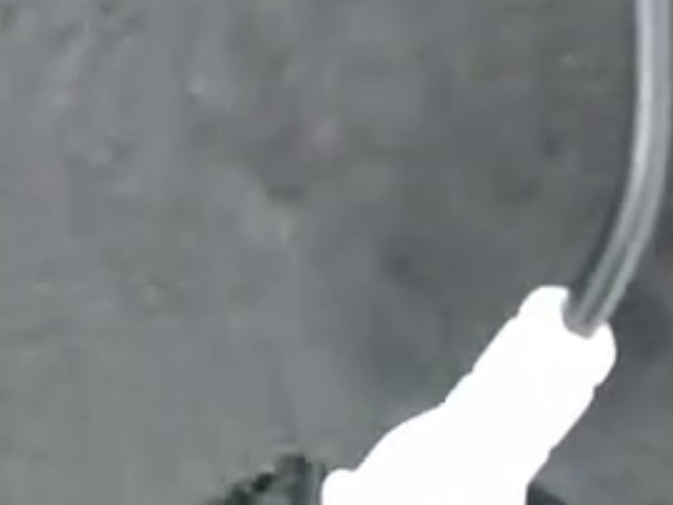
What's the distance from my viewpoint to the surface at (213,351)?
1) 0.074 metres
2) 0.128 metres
2)

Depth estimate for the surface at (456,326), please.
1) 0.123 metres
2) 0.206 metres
1)

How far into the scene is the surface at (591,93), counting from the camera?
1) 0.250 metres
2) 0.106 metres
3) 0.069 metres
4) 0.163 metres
2)

